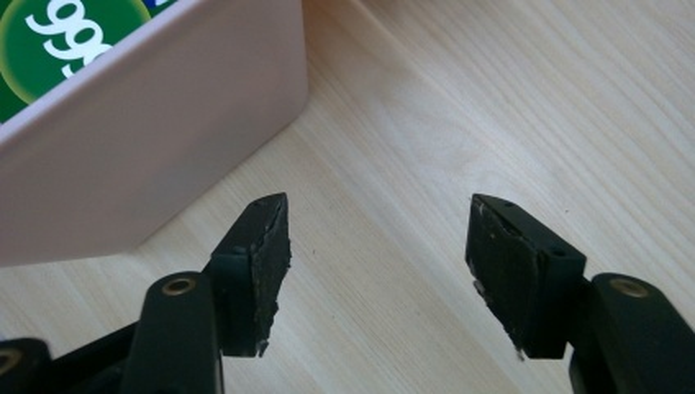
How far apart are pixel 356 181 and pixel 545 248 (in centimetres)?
14.0

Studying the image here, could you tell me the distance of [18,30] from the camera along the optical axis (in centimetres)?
12.5

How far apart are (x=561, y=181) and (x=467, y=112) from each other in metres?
0.07

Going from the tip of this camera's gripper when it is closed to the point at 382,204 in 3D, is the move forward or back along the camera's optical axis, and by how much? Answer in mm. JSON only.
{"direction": "forward", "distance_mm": 91}

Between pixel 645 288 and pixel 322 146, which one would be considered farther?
pixel 322 146

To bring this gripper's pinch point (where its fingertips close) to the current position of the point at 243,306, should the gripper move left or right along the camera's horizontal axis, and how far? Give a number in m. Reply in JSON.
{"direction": "left", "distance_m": 0.030}

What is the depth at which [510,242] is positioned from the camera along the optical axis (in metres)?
0.08

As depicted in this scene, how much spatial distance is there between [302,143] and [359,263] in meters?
0.08

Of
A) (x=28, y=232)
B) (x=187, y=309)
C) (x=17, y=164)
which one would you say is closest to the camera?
(x=187, y=309)

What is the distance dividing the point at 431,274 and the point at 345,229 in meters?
0.06

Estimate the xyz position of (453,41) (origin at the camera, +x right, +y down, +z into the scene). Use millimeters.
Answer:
(65, -94, 216)

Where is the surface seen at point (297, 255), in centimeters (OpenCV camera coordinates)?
(-2.8, 3.3, 19.9)

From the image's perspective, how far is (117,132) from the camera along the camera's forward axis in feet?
0.32

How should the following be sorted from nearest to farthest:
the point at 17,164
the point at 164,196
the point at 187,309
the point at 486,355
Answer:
the point at 187,309, the point at 17,164, the point at 164,196, the point at 486,355

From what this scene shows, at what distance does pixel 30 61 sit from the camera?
0.409ft

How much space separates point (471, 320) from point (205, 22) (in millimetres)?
190

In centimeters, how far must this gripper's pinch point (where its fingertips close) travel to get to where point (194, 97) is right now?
6.9

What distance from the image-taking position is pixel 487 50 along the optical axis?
0.22 meters

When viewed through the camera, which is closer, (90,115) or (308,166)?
(90,115)

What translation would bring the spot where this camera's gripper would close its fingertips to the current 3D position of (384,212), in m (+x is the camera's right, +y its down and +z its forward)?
(0.012, 0.002, 0.091)

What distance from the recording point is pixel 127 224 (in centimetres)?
15.9

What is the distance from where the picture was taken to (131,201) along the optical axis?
0.469ft

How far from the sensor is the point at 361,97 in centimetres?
21.0

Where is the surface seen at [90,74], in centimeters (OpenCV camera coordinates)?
(-5.5, -2.6, 7.6)

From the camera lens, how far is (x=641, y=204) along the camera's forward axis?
21.0 cm

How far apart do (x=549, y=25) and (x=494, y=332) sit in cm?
18.9
